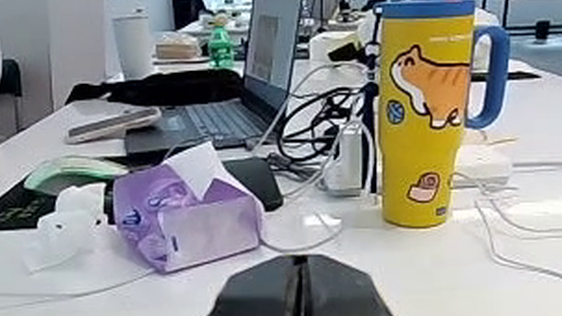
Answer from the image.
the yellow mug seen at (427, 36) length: 205 mm.
